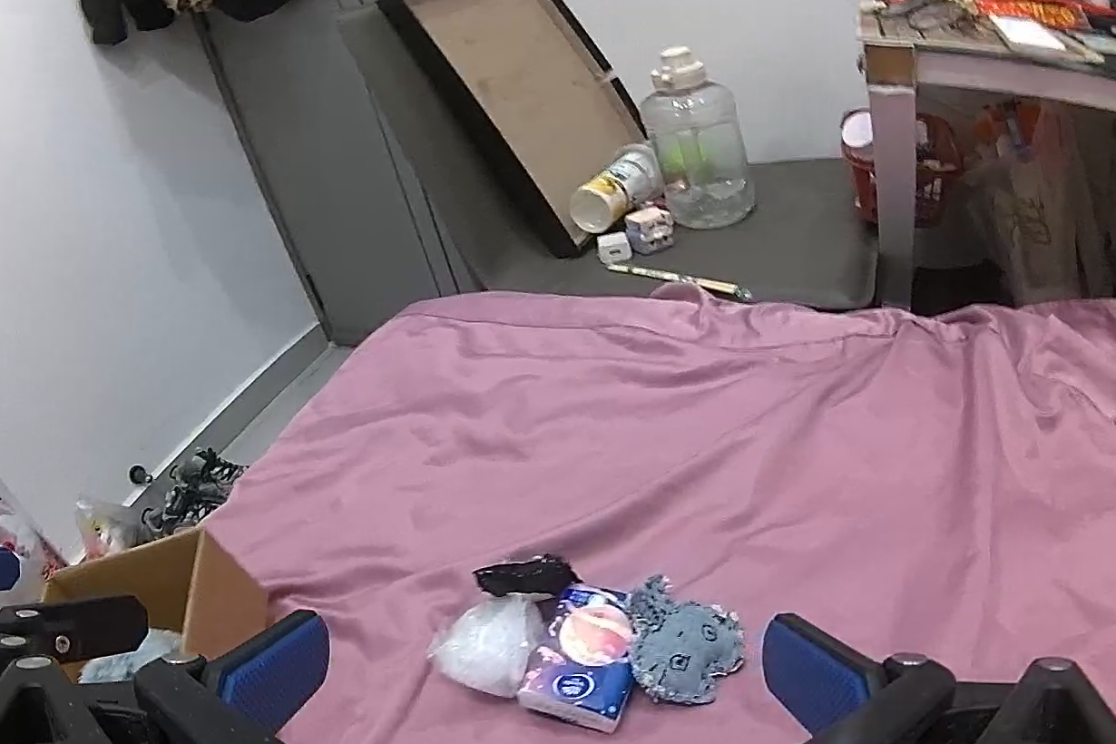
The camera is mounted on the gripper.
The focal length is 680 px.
Measured across, the blue tissue pack comes to 4.8cm.
In this image, the depth of the grey plush toy is roughly 33.4cm.
The photo places the blue tissue pack at a depth of 33.3cm.
